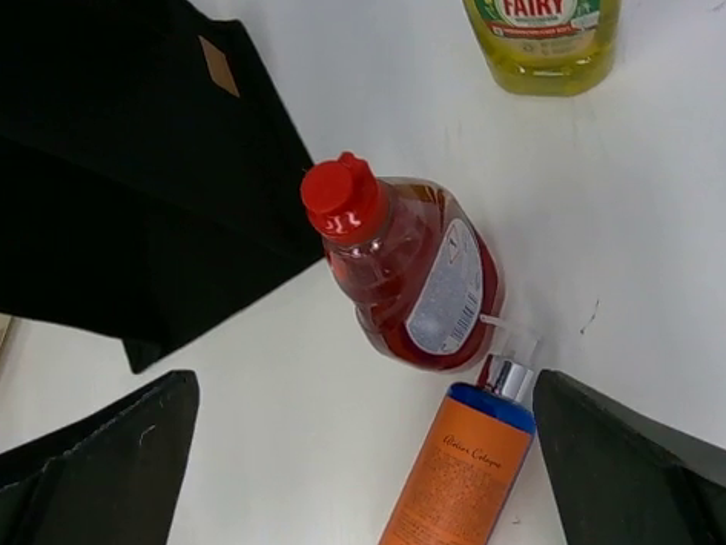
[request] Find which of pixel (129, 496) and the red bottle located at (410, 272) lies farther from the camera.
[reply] the red bottle located at (410, 272)
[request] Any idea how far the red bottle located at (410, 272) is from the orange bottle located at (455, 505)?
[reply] ~138 mm
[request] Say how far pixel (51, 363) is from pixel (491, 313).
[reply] ~390 mm
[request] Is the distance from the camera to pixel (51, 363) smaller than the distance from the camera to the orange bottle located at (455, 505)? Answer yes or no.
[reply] no
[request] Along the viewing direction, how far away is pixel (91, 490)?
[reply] ~94 mm
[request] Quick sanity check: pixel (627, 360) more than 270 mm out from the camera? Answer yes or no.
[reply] yes
